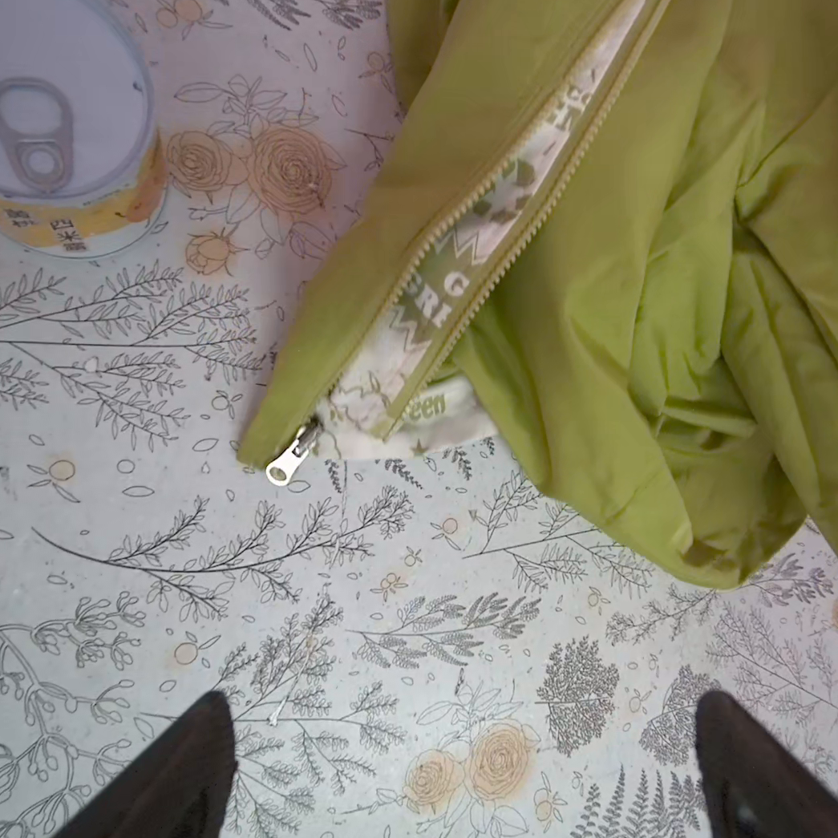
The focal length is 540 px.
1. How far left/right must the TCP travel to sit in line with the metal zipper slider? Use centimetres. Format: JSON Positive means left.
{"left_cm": 8.8}
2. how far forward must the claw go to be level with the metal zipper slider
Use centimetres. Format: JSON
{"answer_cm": 15.9}
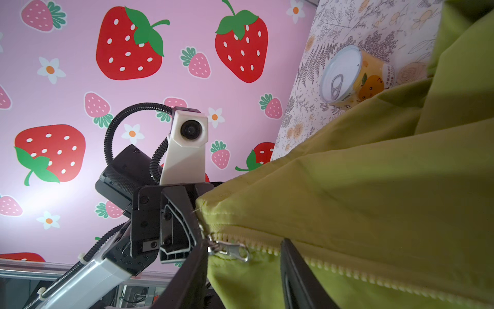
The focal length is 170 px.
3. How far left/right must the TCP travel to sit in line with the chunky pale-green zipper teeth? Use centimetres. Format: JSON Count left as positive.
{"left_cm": -1.1}
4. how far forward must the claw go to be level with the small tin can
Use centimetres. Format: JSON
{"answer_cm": 17.1}
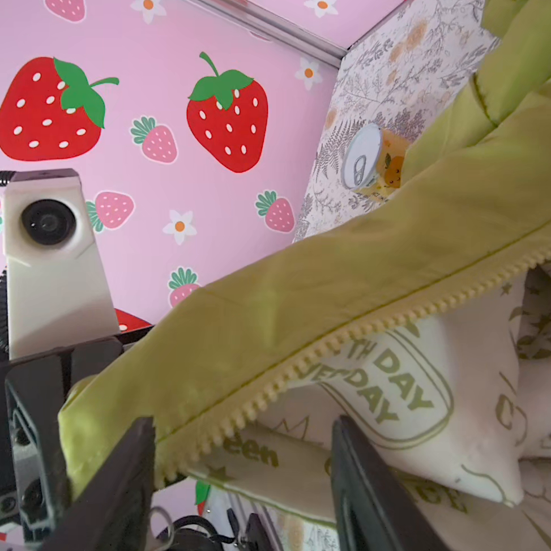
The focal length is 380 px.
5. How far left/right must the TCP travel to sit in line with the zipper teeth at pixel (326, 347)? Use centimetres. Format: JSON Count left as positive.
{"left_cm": -2.6}
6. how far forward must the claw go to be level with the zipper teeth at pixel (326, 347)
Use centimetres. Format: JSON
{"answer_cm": 2.3}
